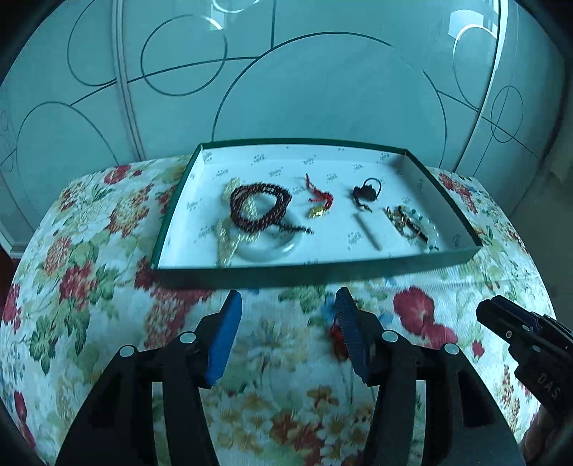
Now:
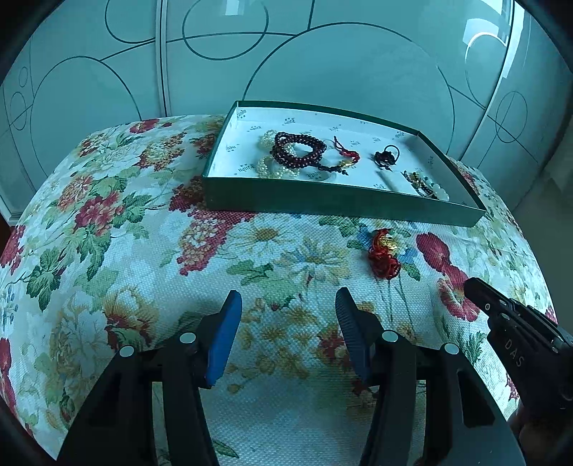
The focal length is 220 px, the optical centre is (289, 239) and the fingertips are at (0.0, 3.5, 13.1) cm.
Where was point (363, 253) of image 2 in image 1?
[325, 331]
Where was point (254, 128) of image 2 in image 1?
[220, 174]
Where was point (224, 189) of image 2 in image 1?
[173, 276]
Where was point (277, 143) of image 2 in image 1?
[232, 205]
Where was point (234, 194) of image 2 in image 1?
[185, 279]
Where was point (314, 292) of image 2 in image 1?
[268, 378]
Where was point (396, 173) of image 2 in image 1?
[376, 214]
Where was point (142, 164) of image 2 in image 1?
[111, 228]
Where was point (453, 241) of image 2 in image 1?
[441, 290]
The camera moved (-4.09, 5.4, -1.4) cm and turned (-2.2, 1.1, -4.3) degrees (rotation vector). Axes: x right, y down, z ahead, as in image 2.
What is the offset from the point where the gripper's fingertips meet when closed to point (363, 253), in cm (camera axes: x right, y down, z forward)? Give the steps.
Same point in image 1: (325, 331)
Lens distortion: too large to triangulate
Depth ≈ 17.3 cm
Right of the camera ≈ 6.1 cm
Down from the camera ≈ 1.1 cm
From the fingertips = (right, down, depth) - fingertips = (6.1, 1.1, 17.3) - (0.0, 3.5, 13.1) = (6.1, -2.4, 4.2) cm
If I closed now, would that point be between the fingertips? no
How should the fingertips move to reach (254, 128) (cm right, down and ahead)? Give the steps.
Same point in image 1: (220, 174)
Lens distortion: large, but it mostly cancels out here
Without the rotation = (220, 174) rotated by (2.2, -1.1, 4.3) degrees = (220, 159)
Disparity in x = 220 - 254 = -34 px
Pixels from centre = 220 - 289 = -69 px
Depth = (focal length * move right - pixels from centre * move ahead) / disparity = (220 * (-4.09) - (-69) * (-1.4)) / (-34) = (-899.8 - 96.6) / (-34) = -996.4 / (-34) = 29.3 cm
Right of the camera ≈ -5.1 cm
Down from the camera ≈ -16.4 cm
From the fingertips = (right, down, depth) - fingertips = (-5.1, -16.4, 29.3) - (0.0, 3.5, 13.1) = (-5.1, -19.9, 16.2) cm
If I closed now, would that point be between the fingertips? no
